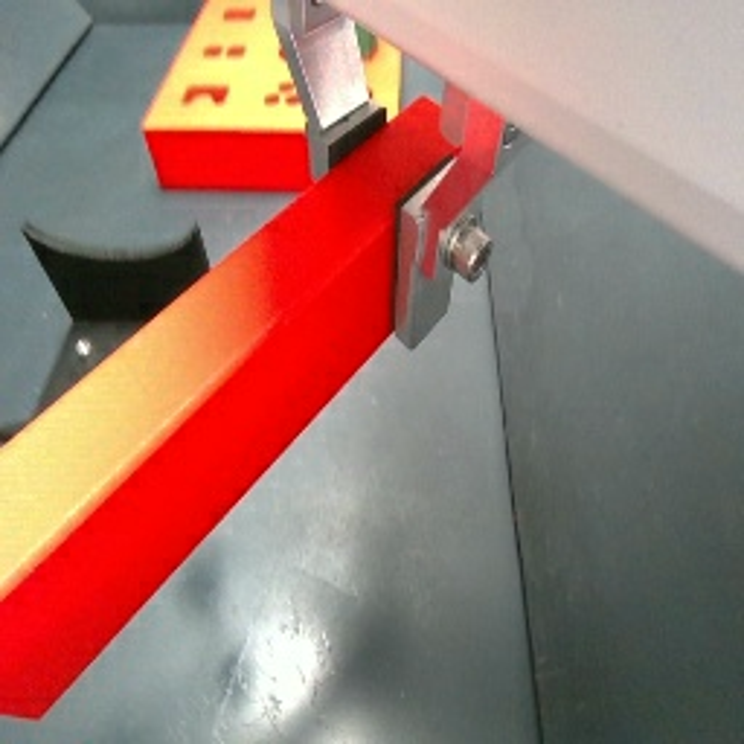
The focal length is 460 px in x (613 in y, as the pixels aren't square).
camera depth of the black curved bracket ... 0.332m.
